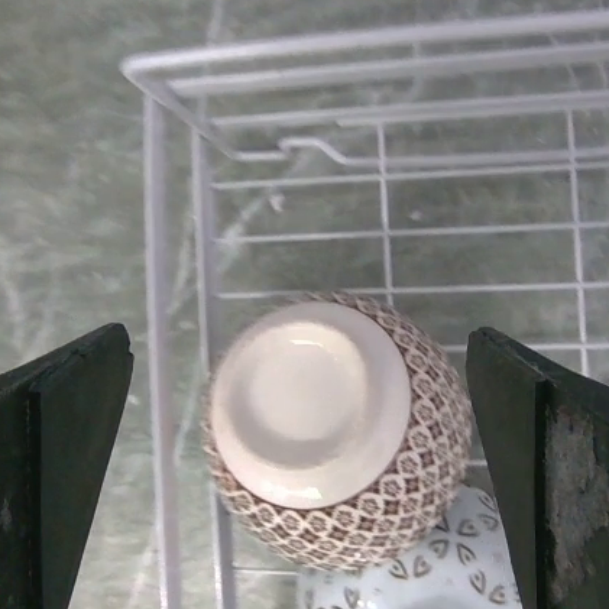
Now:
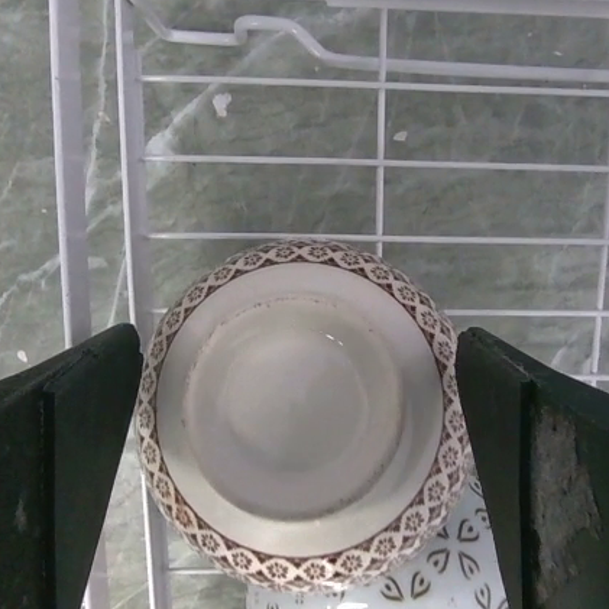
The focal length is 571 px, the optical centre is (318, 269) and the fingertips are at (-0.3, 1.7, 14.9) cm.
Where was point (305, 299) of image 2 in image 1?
[309, 322]
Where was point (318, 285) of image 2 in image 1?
[320, 314]
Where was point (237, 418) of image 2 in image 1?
[262, 405]
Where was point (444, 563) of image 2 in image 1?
[444, 550]
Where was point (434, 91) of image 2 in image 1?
[438, 178]
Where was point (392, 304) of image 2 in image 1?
[376, 328]
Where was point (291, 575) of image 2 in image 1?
[301, 527]
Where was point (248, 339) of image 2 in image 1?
[269, 351]
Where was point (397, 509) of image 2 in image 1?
[375, 474]
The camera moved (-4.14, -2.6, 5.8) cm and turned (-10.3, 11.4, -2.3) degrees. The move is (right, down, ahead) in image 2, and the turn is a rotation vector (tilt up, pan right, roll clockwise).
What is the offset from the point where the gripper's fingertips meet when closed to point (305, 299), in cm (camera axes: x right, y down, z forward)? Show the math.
Same point in image 1: (309, 322)
Lens distortion: small
Corrected for the turn = (309, 322) rotated by (10.3, -11.4, 2.3) degrees = (193, 216)
Shift in x = 193 - 305 = -112 px
Pixels from centre = 193 - 318 = -125 px
Depth = (focal length * move right - pixels from centre * move ahead) / shift = (571 * (-4.14) - (-125) * 5.8) / (-112) = (-2363.94 - (-725)) / (-112) = -1638.94 / (-112) = 14.6 cm
Right of the camera = (x - centre x) * depth / focal length = (305 - 318) * 14.6 / 571 = -0.3 cm
Down from the camera = (y - centre y) * depth / focal length = (299 - 269) * 14.6 / 571 = 0.8 cm
Offset = (right, down, depth) - fingertips = (-0.3, 0.8, 14.6) - (-0.3, 1.7, 14.9) = (0.0, -0.9, -0.3) cm
Would closing now pinch that exact spot? yes
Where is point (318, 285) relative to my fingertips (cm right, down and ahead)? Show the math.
Same point in image 1: (320, 314)
Lens distortion: small
Corrected for the turn = (320, 314) rotated by (10.3, -11.4, 2.3) degrees = (205, 208)
Shift in x = 205 - 318 = -113 px
Pixels from centre = 205 - 318 = -113 px
Depth = (focal length * move right - pixels from centre * move ahead) / shift = (571 * (-4.14) - (-113) * 5.8) / (-113) = (-2363.94 - (-655.4)) / (-113) = -1708.54 / (-113) = 15.1 cm
Right of the camera = (x - centre x) * depth / focal length = (318 - 318) * 15.1 / 571 = 0.0 cm
Down from the camera = (y - centre y) * depth / focal length = (285 - 269) * 15.1 / 571 = 0.4 cm
Offset = (right, down, depth) - fingertips = (0.0, 0.4, 15.1) - (-0.3, 1.7, 14.9) = (0.3, -1.3, 0.2) cm
Would closing now pinch that exact spot? maybe
